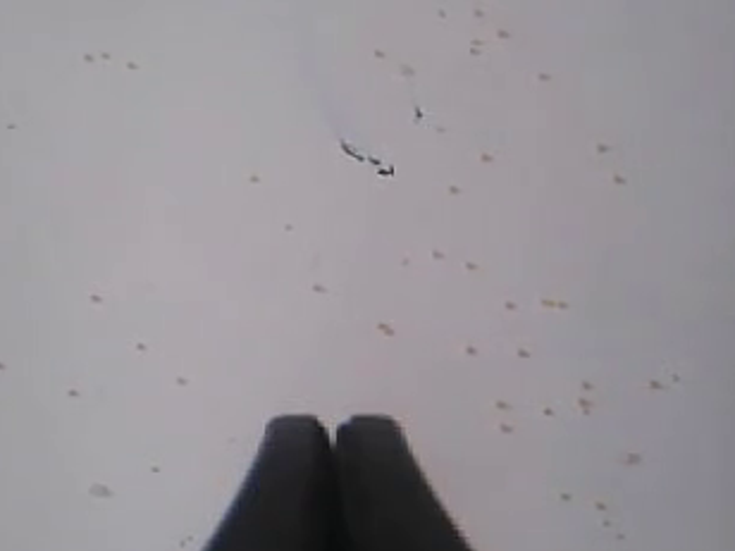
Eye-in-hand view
Query: If you stretched a string from point <330, 277> straight to point <113, 218>, how long would it be (cm)? Roughly is fine. Just the number.
Result: 6
Query: I need to know if point <213, 409> is closer than 10 cm to the camera. Yes or no?
Result: no
Query: I need the actual distance from point <77, 56> to point <287, 397>, not the on-screen one. Measure in cm. Roughly is fine. Just the number.
Result: 10
Query: How far would I have to move to get from point <657, 156> to point <213, 409> in a straight line (cm)? Roughly is fine. Just the number.
Result: 12
Query: Find the distance between point <287, 397> and the camera. Measure in cm. Roughly is fine. Just the number.
Result: 29
Query: distance camera point <77, 56>
Measure in cm. Roughly is fine. Just the number.
Result: 30
Query: Point <113, 218> is less than 70 cm from camera, true? Yes or no?
Result: yes
